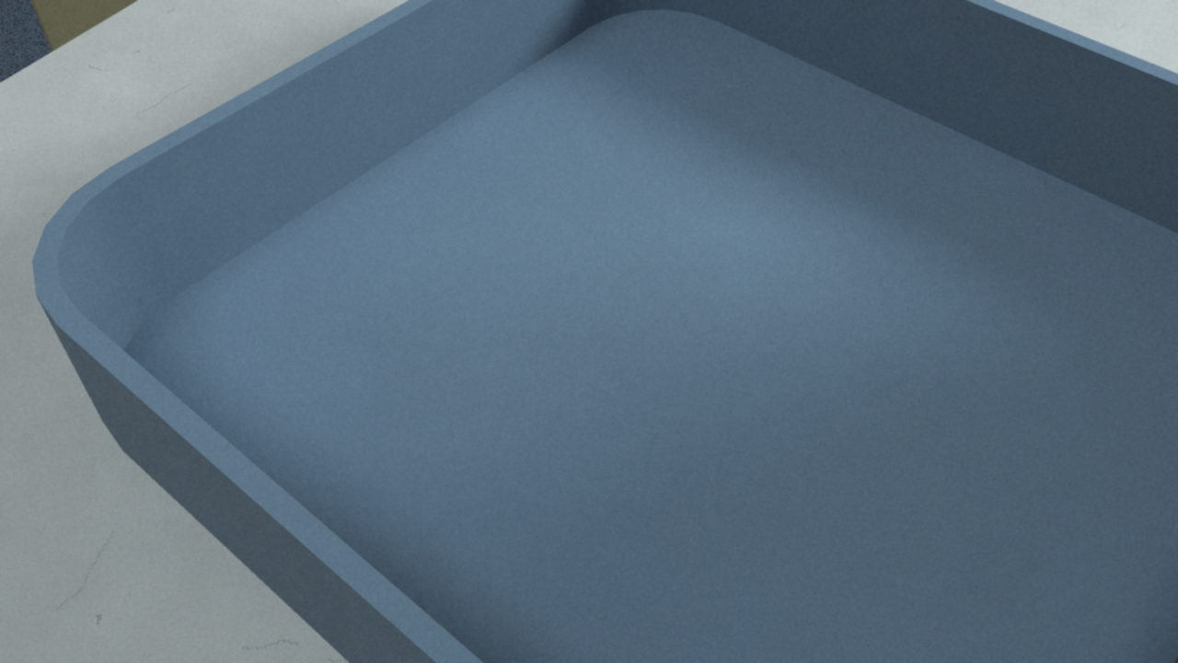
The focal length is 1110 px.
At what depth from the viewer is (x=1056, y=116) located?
15.34 inches

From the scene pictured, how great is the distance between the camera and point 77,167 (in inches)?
16.10

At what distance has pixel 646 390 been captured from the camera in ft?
1.105

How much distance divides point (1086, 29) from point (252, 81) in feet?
1.142

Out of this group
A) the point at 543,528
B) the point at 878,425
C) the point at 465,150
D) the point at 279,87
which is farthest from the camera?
the point at 465,150

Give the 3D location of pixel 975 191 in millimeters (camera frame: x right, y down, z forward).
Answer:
(138, -50, 399)

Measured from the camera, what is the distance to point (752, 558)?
0.299m

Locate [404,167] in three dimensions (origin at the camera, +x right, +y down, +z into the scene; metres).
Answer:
(-0.067, -0.060, 0.405)

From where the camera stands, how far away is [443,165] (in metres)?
0.406

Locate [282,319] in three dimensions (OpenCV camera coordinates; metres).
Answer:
(-0.098, -0.004, 0.355)

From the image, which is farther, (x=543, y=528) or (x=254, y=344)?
(x=254, y=344)

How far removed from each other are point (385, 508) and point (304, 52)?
0.230 meters

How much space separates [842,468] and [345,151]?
201mm

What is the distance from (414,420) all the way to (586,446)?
52 millimetres

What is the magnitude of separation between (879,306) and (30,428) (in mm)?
264

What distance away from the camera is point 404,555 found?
0.298 meters

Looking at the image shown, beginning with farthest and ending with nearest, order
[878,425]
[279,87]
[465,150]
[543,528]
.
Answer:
[465,150] > [279,87] > [878,425] > [543,528]

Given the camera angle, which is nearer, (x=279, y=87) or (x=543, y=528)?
(x=543, y=528)

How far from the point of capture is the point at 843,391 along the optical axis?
337mm

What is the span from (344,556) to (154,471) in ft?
0.322

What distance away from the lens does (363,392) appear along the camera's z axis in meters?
0.335

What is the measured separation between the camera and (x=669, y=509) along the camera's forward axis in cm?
30.9
